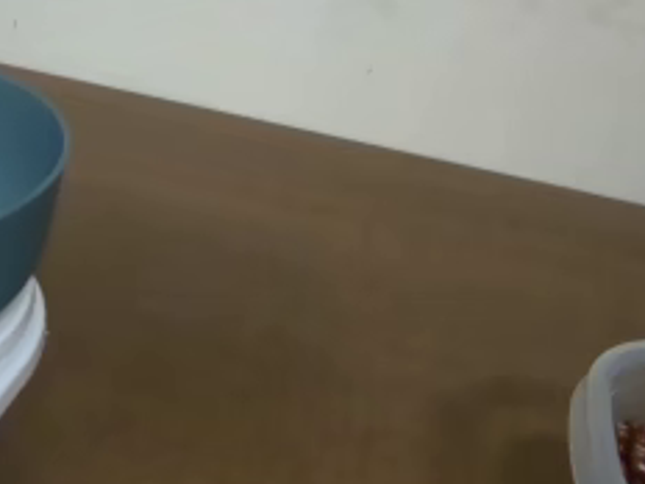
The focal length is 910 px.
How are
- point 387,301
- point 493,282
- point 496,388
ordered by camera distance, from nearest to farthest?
point 496,388
point 387,301
point 493,282

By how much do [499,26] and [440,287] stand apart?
7.68 inches

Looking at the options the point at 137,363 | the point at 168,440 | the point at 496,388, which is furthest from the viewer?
the point at 496,388

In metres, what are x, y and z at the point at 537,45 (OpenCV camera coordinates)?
(0.135, -0.125, 0.589)

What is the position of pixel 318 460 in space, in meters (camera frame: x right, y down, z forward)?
(-0.003, 0.086, 0.362)

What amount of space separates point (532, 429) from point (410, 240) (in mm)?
157

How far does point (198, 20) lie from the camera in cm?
62.0

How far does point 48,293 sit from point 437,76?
1.011 feet

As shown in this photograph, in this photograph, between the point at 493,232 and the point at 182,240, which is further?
the point at 493,232

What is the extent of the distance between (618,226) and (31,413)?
0.390 metres

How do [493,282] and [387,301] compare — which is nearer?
[387,301]

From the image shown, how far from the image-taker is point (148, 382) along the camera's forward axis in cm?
38.2

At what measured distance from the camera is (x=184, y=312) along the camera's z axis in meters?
0.431

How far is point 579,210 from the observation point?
0.601 meters

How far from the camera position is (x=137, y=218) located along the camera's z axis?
0.500 metres

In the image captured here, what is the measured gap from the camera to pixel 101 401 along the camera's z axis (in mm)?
366

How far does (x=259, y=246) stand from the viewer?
0.495 m

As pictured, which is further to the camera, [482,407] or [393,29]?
[393,29]

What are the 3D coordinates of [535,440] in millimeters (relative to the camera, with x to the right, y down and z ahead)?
(88, 83, 397)

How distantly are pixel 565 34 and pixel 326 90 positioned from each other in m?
0.158

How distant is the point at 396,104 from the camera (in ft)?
2.045

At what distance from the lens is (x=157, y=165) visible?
55.9 cm

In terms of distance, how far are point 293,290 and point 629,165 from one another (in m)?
0.272
